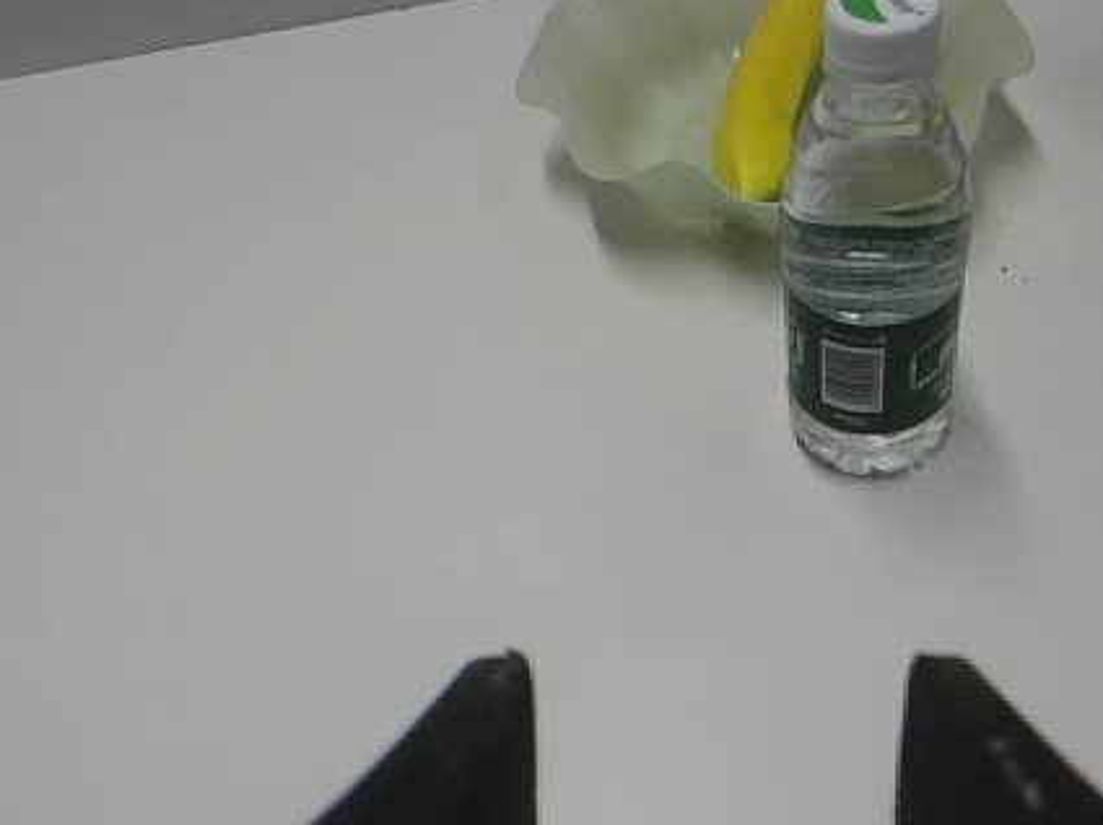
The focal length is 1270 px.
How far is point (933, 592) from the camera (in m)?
0.42
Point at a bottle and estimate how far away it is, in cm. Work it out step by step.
Location: (873, 271)
Endpoints: (782, 223), (969, 223)
Span in pixels = 969 - 782 = 187 px
True span: about 5.6 cm
Distance from the camera = focal length * true span / span in pixels = 1270 * 5.6 / 187 = 38.0 cm
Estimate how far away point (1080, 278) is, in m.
0.51
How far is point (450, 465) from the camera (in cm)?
47.2
